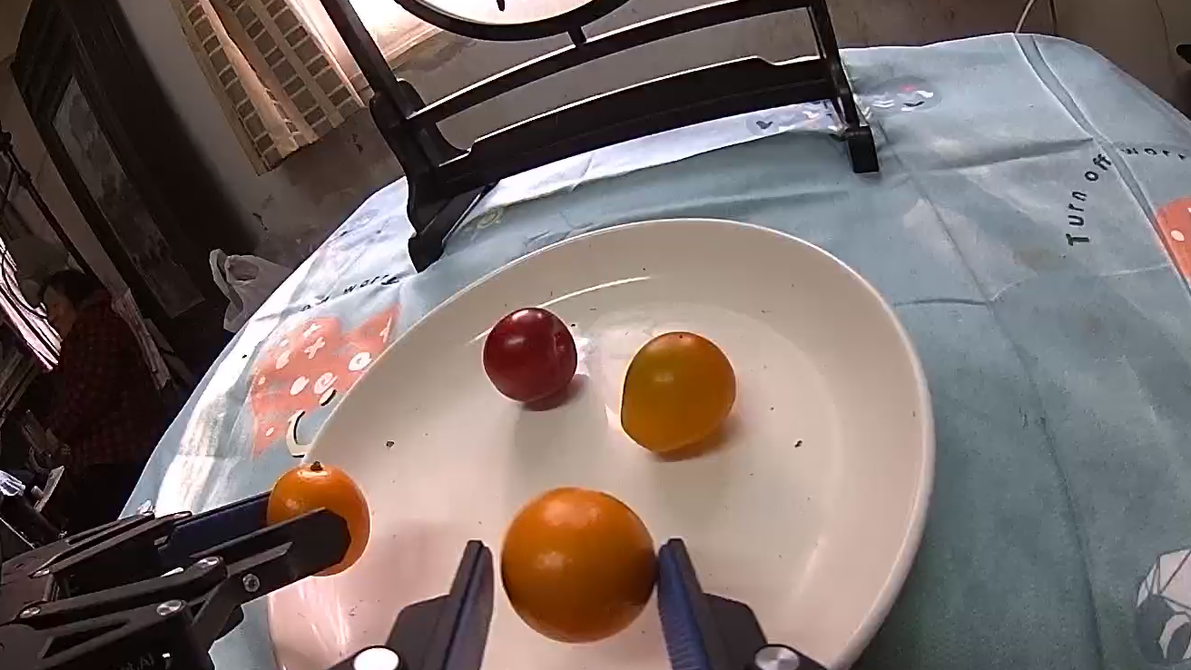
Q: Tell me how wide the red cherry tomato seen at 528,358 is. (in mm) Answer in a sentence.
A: The true width of the red cherry tomato seen at 528,358 is 38 mm.
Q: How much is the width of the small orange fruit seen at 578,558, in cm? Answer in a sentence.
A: To fit around the small orange fruit seen at 578,558, the fingers should spread 3.3 cm.
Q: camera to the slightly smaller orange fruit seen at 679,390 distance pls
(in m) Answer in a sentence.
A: The camera sees the slightly smaller orange fruit seen at 679,390 at a depth of 0.179 m.
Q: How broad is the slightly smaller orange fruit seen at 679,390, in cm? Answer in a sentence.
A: For the slightly smaller orange fruit seen at 679,390, the width is 3.8 cm.
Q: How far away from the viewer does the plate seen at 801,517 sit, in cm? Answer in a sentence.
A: Relative to the camera, the plate seen at 801,517 sits at a depth of 16.0 cm.
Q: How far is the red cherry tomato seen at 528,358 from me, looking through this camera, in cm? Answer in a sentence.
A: The z-distance from the camera to the red cherry tomato seen at 528,358 is 22.4 cm.
